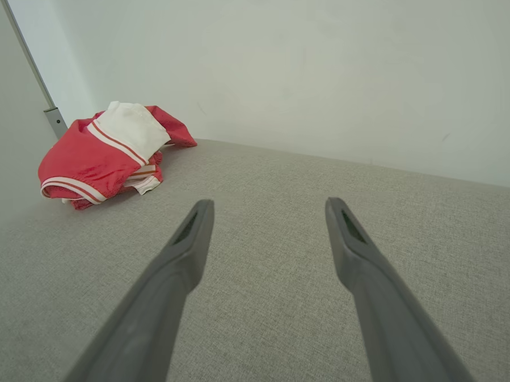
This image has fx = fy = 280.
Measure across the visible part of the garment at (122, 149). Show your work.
Actual size ≈ 25.9 cm
Edges: (41, 190), (181, 121)
Size in the image = √((181 − 41)² + (190 − 121)²) = 156 px
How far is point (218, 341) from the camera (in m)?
0.20
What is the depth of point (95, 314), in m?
0.24
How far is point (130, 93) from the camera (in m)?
0.88
